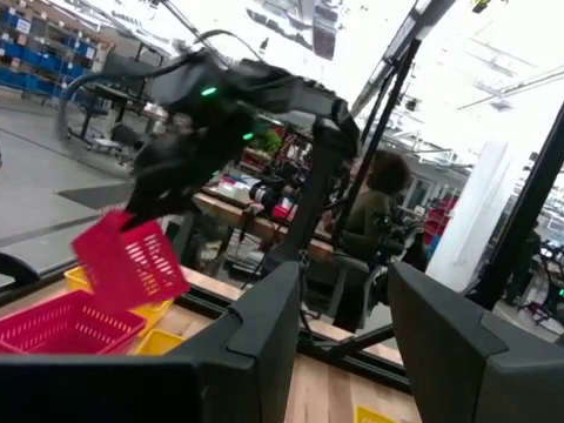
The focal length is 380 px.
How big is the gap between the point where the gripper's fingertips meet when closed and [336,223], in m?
1.726

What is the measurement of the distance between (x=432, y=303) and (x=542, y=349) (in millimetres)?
21

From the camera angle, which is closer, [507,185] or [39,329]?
[39,329]

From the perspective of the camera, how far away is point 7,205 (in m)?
3.134

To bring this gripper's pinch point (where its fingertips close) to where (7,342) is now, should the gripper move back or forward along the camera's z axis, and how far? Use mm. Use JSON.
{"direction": "forward", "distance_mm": 341}

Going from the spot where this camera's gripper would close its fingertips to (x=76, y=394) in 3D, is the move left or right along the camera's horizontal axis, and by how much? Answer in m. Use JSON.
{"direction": "left", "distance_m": 0.038}

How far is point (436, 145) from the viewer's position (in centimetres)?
496.5

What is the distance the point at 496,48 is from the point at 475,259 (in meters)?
2.361

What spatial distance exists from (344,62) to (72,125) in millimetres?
4028

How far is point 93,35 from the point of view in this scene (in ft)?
17.192

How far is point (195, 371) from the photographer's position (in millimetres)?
34

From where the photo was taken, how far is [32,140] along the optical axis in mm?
5022

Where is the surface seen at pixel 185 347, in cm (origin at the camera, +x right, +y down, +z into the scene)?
(-1.5, 2.2, 6.2)

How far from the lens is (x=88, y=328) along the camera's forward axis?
558 millimetres

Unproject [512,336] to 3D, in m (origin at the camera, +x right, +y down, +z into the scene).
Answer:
(0.039, 0.021, 0.061)

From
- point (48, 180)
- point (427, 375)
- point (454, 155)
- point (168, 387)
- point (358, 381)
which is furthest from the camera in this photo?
point (454, 155)

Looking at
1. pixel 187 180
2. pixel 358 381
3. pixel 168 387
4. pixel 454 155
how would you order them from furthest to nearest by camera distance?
pixel 454 155
pixel 358 381
pixel 187 180
pixel 168 387

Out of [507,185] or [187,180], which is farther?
[507,185]

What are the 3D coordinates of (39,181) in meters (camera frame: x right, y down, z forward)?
(-2.327, -0.288, 3.860)

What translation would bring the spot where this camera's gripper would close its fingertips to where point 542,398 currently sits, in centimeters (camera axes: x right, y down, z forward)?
(1.2, 0.3, -6.4)

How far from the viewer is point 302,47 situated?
4.940 metres

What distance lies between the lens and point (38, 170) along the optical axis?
13.594 feet

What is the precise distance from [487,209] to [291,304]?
489.0 cm

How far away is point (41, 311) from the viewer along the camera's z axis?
0.497m

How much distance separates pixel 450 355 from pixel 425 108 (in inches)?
212.11

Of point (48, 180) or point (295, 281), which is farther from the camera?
point (48, 180)

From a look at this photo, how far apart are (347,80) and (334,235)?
11.900 feet
